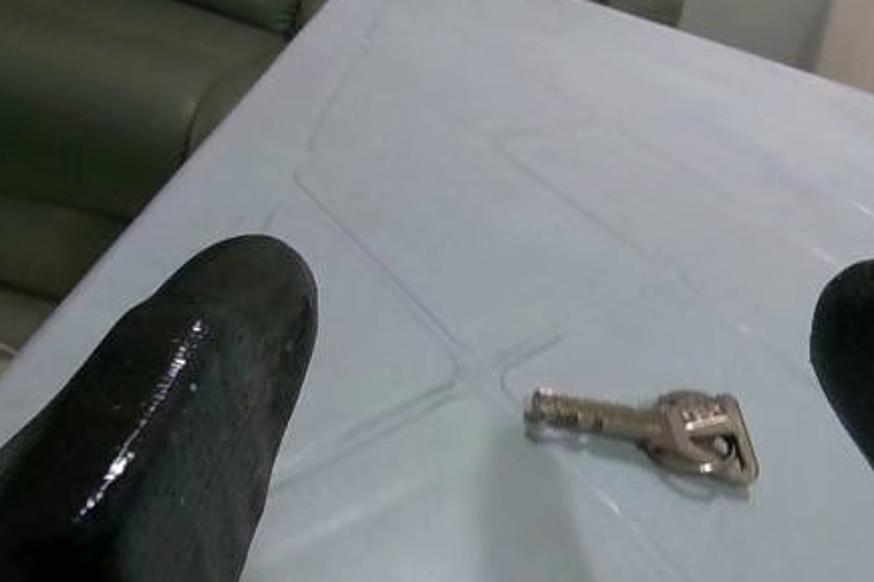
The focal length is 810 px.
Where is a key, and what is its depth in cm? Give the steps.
Pixel: (691, 431)
Opposite edges: (532, 401), (750, 443)
Span in pixels = √((750 − 532)² + (443 − 401)²) = 222 px
Actual span ≈ 5.8 cm
Distance = focal length × actual span / span in pixels = 810 × 5.8 / 222 = 21.2 cm
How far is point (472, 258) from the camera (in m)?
0.271
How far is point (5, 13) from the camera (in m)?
0.947
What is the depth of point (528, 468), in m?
0.191
